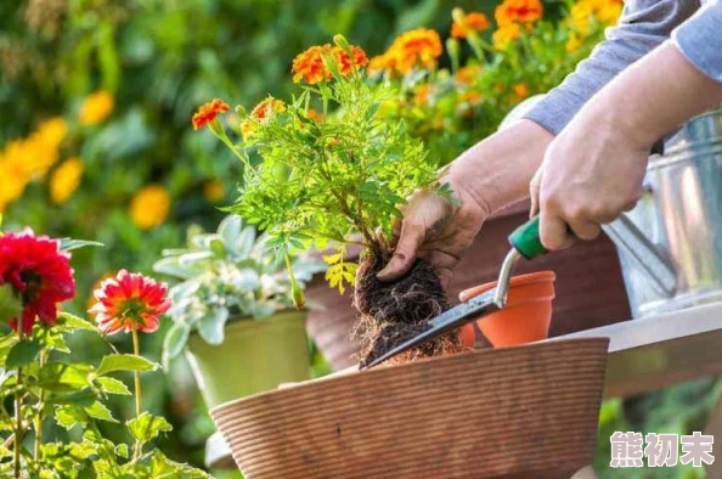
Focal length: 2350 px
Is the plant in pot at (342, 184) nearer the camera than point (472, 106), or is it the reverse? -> The plant in pot at (342, 184).
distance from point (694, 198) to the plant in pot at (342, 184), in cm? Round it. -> 51 cm.
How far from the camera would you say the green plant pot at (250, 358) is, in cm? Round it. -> 329 cm.
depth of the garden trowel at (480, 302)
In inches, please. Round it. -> 88 in.
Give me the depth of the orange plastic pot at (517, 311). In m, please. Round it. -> 2.50 m.
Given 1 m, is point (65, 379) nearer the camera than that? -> No.
